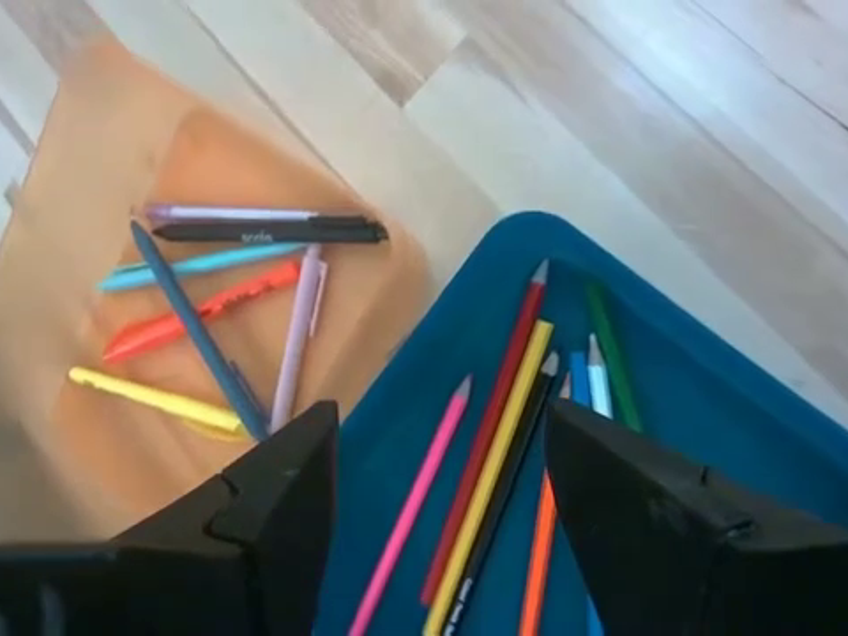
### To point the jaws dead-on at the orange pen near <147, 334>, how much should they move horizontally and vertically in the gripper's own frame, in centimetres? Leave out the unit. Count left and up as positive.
[14.9, -6.8]

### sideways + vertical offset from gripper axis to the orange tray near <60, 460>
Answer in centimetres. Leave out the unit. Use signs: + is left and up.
[22.0, -15.7]

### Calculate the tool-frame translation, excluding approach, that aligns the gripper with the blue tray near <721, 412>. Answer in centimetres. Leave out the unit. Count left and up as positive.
[-12.5, -5.9]

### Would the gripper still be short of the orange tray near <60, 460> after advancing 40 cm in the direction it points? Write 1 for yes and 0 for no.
0

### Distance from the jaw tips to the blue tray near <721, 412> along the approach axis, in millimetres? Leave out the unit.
107

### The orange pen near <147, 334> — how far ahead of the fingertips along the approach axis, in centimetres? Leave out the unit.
21.2

